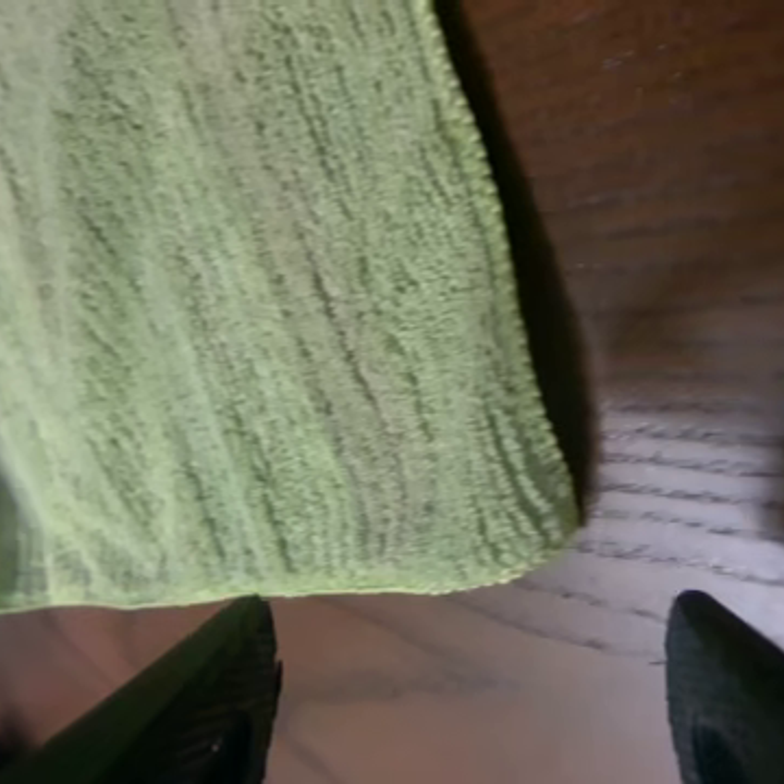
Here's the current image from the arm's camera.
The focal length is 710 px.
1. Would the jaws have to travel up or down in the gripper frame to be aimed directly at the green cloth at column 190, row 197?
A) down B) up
B) up
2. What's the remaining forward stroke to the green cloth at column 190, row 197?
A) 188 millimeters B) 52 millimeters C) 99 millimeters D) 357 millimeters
C) 99 millimeters
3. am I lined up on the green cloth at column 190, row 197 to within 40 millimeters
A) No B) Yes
A) No
